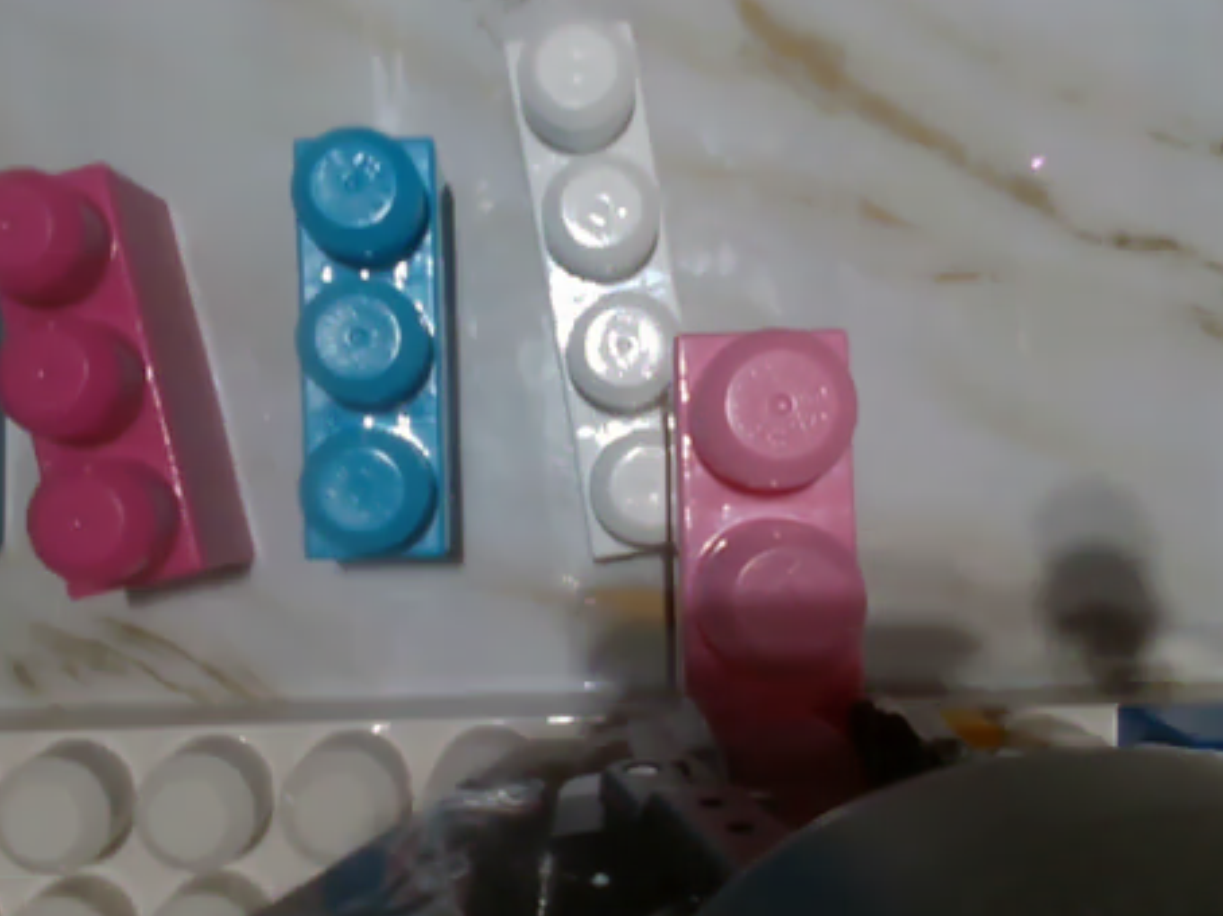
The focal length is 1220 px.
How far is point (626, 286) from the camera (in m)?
0.286
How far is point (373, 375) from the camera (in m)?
0.252
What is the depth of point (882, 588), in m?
0.305
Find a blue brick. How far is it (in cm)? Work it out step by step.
Pixel: (375, 332)
Endpoints: (369, 129), (380, 555)
Apparent size = √((380 - 369)² + (555 - 129)²) = 426 px
True size ≈ 8.8 cm
Depth = focal length · true size / apparent size = 1220 · 8.8 / 426 = 25.2 cm
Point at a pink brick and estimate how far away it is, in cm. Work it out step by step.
Pixel: (136, 513)
Endpoints: (55, 175), (152, 587)
Apparent size = √((152 - 55)² + (587 - 175)²) = 423 px
True size ≈ 9.0 cm
Depth = focal length · true size / apparent size = 1220 · 9.0 / 423 = 26.0 cm
